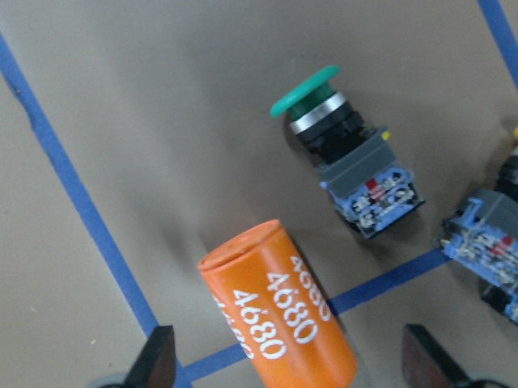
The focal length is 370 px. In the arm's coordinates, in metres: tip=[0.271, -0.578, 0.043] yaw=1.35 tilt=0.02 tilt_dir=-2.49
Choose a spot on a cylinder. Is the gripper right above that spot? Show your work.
Cylinder: at (270, 301)
Spot straight below the gripper: (289, 326)
Gap right in the picture ≈ -0.009 m
Gap up in the picture ≈ 0.011 m
Picture right, in the arm's axes = (cos(yaw), sin(yaw)) = (cos(1.35), sin(1.35)) = (0.219, 0.976)
Picture up, in the arm's axes = (-sin(yaw), cos(yaw)) = (-0.976, 0.219)
Move = gap right × picture right + gap up × picture up = -0.009 × (0.219, 0.976) + 0.011 × (-0.976, 0.219) = (-0.013, -0.006) m
Goal = tip + move = (0.271, -0.578) + (-0.013, -0.006) = (0.258, -0.584) m
Length of the move = √((-0.013)² + (-0.006)²) = 0.014 m
Lined up (within 0.02 m)? 0.014 < 0.02, so yes
